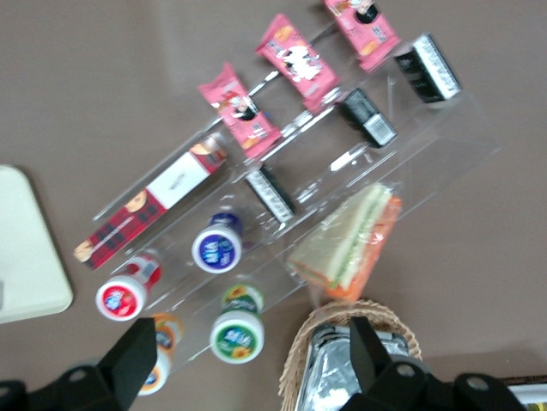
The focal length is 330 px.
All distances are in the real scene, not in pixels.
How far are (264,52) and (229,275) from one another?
355 mm

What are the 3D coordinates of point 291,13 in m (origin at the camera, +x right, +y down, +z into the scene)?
(0.026, -0.279, 0.477)

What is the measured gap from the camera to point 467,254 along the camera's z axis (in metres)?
0.568

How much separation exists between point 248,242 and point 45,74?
404 mm

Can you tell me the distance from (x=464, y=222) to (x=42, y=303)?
0.756 m

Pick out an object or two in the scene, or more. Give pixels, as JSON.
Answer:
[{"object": "clear acrylic rack", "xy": [445, 141]}]

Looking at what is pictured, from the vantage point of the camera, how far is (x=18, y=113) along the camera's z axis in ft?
1.692

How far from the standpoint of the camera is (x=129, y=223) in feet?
1.449

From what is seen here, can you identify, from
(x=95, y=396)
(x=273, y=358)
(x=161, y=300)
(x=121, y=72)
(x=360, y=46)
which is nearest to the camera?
(x=95, y=396)

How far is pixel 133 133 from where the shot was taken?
521 mm

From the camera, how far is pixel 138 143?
0.525 metres

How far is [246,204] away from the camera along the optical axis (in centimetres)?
52.9

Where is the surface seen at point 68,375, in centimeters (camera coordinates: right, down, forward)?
(-6.0, 4.9, 9.6)

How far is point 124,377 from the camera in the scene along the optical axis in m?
0.113

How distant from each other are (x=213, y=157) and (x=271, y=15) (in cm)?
23.5

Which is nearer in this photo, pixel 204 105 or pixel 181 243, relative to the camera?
pixel 204 105

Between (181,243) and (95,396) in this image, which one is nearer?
(95,396)

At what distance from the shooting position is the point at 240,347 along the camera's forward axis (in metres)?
0.347
